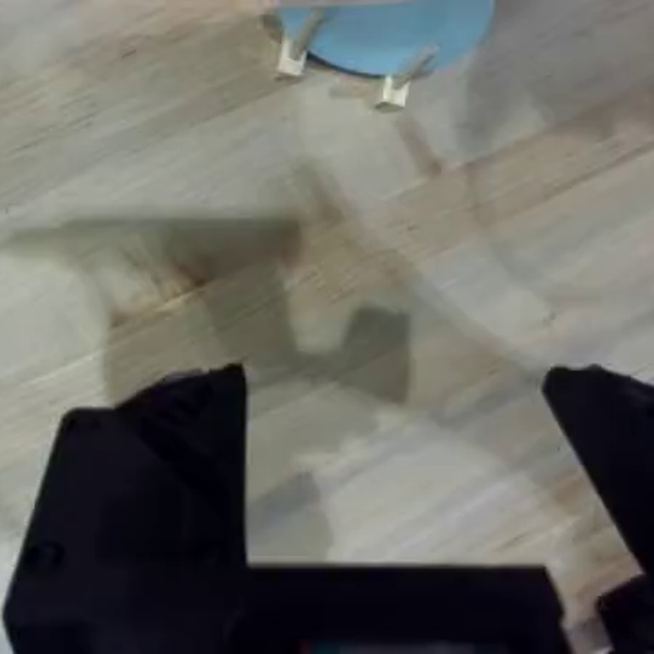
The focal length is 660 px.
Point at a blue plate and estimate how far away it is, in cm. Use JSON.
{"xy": [380, 28], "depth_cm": 37.3}
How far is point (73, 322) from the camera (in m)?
0.406
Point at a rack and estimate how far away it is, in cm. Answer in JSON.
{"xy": [293, 60], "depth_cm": 40.1}
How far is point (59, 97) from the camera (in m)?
0.398
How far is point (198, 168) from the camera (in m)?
0.412
